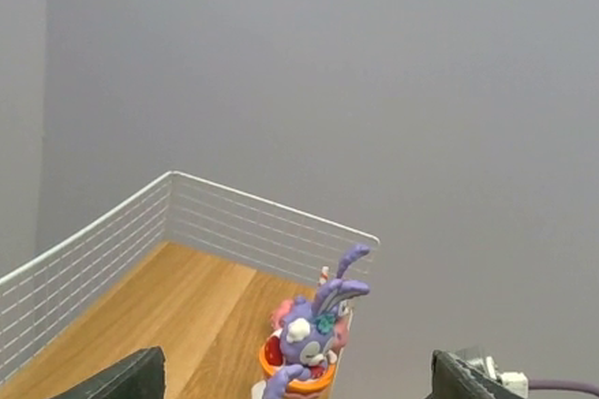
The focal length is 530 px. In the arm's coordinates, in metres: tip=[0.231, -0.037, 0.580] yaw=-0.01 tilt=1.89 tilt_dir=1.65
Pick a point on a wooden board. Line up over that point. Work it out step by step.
Wooden board: pixel (190, 302)
Where the gripper would land: below the image
Offset right in the image ≈ -0.057 m
Offset up in the image ≈ 0.248 m
Image right, in the arm's axes = (cos(yaw), sin(yaw)) = (cos(-0.01), sin(-0.01)) = (1.000, -0.010)
Image up, in the arm's axes = (-sin(yaw), cos(yaw)) = (0.010, 1.000)
Move = offset right × image right + offset up × image up = -0.057 × (1.000, -0.010) + 0.248 × (0.010, 1.000) = (-0.055, 0.249) m
Goal = tip + move = (0.231, -0.037) + (-0.055, 0.249) = (0.176, 0.212) m
Distance to move = √((-0.055)² + 0.249²) = 0.255 m
Already lined up (within 0.02 m)? 0.255 ≥ 0.02, so no
